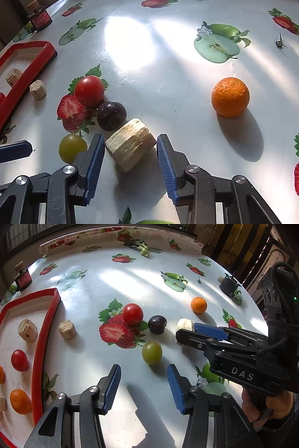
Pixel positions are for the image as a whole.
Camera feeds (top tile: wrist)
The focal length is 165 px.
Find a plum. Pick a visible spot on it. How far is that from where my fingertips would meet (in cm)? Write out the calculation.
Where the fingertips would meet: pixel (131, 141), depth ≈ 12.9 cm
Plum: pixel (111, 115), depth ≈ 14.0 cm
Forward = object depth − fingertip depth = 14.0 − 12.9 = 1.1 cm
Right of the fingertips ≈ -1.7 cm
Down from the fingertips ≈ -1.9 cm
Straight-line distance = √(forward² + right² + down²) = √(1.1² + (-1.7)² + (-1.9)²) = 2.8 cm
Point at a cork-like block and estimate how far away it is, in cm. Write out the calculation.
Position in the image: (131, 144)
Opposite edges: (113, 158), (149, 129)
Apparent size = √((149 − 113)² + (158 − 129)²) = 46 px
Actual size ≈ 3.4 cm
Distance = focal length × actual size / apparent size = 165 × 3.4 / 46 = 12.2 cm
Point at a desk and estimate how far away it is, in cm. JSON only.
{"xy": [152, 72], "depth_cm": 18.2}
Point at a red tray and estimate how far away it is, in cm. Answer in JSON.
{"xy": [29, 78], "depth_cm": 22.9}
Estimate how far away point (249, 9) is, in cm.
21.1
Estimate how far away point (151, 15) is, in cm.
26.2
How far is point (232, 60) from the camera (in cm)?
16.0
